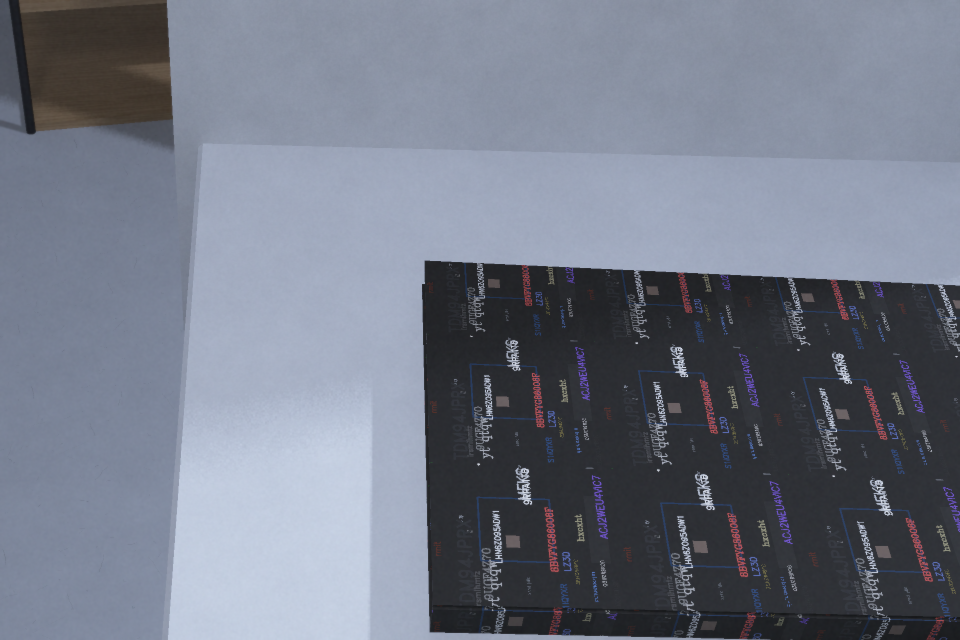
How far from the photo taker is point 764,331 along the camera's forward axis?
1.843 ft

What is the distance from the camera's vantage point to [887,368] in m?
0.554

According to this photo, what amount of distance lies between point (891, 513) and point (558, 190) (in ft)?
0.678

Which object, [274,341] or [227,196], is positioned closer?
[274,341]

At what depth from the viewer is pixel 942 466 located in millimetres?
520

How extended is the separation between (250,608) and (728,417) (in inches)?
7.10

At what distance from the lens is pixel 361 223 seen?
604 millimetres

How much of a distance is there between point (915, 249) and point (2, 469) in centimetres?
99.0

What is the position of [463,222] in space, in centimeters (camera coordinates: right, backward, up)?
(-0.7, -61.1, 4.0)

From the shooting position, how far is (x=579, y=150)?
2.141 ft

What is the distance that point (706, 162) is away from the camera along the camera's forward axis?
65.8 centimetres

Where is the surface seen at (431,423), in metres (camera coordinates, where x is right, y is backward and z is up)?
(-0.017, -0.511, -0.036)

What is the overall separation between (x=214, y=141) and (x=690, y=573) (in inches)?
11.24

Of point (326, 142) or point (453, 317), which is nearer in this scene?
point (453, 317)

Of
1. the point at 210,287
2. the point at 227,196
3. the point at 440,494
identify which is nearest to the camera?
the point at 440,494

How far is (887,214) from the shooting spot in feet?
2.112

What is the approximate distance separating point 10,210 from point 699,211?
3.868 feet

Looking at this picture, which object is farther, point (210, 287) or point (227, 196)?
point (227, 196)

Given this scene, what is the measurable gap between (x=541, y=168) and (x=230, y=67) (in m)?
0.139

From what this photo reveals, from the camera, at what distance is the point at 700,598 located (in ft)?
1.537

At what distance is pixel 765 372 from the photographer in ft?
1.790

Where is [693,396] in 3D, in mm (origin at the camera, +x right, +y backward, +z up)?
(77, -533, -27)

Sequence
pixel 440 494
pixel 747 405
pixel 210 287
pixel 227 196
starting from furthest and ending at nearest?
1. pixel 227 196
2. pixel 210 287
3. pixel 747 405
4. pixel 440 494
